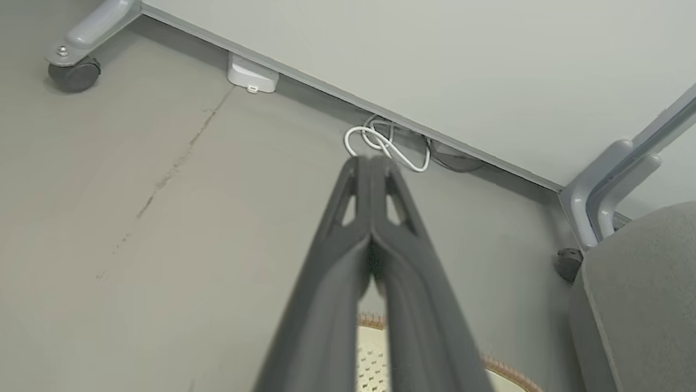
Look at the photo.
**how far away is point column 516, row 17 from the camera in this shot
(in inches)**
25.8 inches

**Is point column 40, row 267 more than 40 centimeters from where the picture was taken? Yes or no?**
yes

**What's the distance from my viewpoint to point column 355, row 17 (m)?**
0.696 meters

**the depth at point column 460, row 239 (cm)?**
79.6 centimeters

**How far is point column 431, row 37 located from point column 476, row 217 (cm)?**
36.4 centimeters

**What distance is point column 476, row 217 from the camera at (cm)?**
85.4 centimeters

